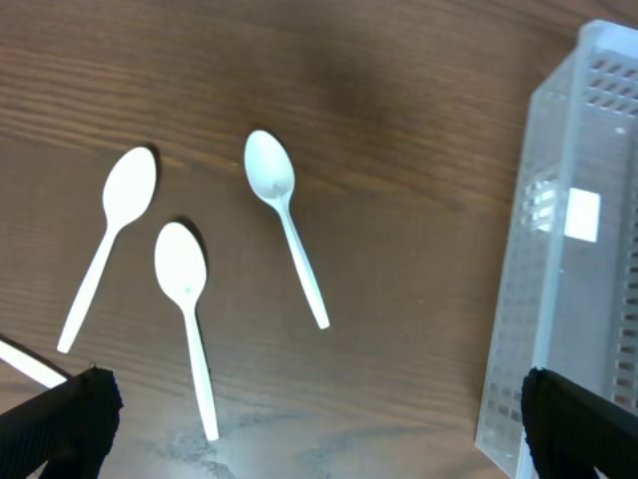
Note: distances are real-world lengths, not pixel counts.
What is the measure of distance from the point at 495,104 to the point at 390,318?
0.22 meters

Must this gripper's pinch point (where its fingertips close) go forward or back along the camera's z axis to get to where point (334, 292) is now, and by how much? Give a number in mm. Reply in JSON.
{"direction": "forward", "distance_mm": 262}

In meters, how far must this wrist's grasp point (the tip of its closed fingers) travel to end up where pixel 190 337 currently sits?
0.27

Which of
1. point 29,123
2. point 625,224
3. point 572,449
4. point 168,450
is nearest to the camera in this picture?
point 572,449

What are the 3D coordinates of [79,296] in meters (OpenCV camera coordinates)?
(-0.189, 0.044, 0.336)

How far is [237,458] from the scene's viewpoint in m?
0.33

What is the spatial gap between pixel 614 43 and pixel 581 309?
0.21 m

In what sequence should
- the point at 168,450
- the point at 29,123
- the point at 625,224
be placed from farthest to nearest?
the point at 625,224 → the point at 29,123 → the point at 168,450

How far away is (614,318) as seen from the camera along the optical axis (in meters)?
0.38

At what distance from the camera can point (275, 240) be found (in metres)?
0.36

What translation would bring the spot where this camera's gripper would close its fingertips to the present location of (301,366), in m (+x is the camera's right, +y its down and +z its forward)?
(-0.013, 0.068, 0.251)

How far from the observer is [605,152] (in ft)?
1.32

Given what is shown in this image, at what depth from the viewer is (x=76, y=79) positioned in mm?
363

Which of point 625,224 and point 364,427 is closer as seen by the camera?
point 364,427

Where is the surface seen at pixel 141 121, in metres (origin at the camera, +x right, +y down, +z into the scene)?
(-0.150, -0.100, 0.363)

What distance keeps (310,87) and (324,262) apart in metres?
0.16

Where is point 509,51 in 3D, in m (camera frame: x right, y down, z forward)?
(0.182, -0.180, 0.411)

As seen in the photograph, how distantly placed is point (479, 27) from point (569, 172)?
0.632 ft

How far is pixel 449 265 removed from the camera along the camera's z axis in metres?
0.37

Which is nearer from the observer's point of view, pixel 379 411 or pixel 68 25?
pixel 379 411

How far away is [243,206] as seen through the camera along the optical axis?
1.183 ft

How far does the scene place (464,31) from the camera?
0.41 meters

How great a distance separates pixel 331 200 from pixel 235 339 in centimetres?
14.0

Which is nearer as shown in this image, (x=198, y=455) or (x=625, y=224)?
(x=198, y=455)

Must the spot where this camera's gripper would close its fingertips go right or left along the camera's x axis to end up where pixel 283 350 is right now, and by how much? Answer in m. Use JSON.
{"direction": "left", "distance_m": 0.027}

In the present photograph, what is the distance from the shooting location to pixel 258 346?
1.130ft

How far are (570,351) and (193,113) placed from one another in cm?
38.3
